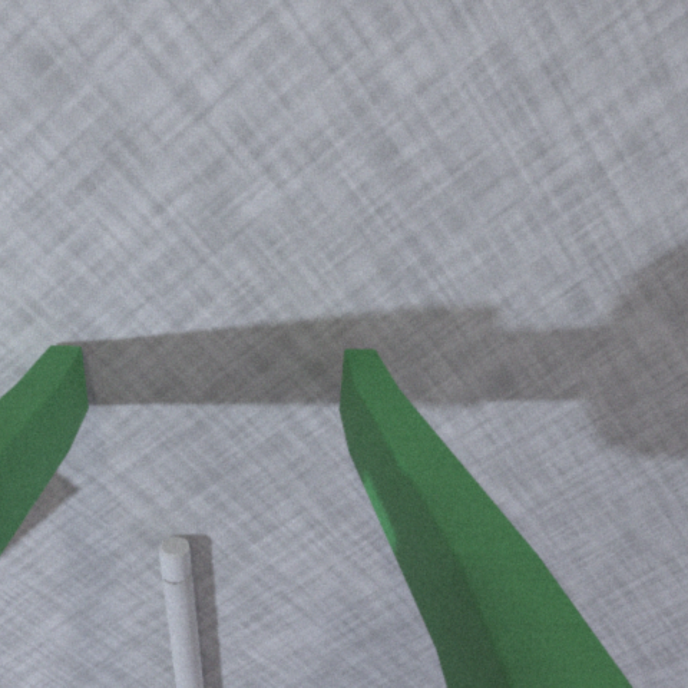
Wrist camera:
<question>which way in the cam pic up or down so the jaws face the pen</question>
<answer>down</answer>
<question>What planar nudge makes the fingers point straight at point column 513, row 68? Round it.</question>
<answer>right: 0.07 m / up: 0.08 m</answer>
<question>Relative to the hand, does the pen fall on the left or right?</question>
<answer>left</answer>
